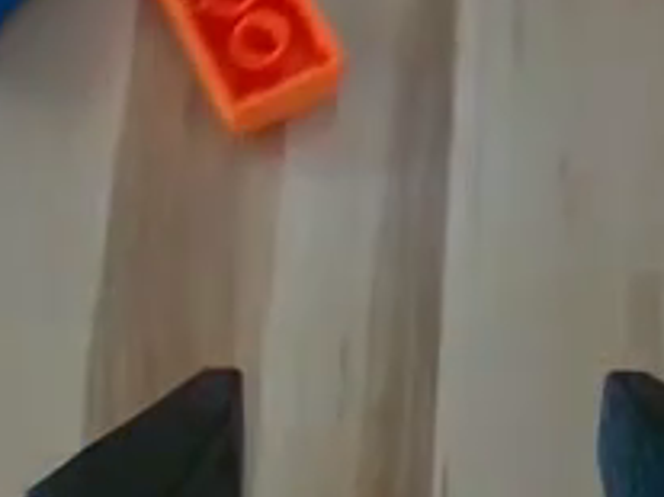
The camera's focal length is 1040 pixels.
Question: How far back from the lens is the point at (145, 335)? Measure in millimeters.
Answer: ~264 millimeters

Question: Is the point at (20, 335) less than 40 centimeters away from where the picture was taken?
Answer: Yep

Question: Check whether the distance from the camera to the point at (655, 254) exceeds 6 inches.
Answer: Yep

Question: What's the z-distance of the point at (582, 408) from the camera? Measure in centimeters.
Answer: ~26.1 centimeters

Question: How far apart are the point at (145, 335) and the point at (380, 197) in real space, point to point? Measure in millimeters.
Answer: ~70 millimeters

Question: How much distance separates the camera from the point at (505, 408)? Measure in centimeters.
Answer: ~26.1 centimeters

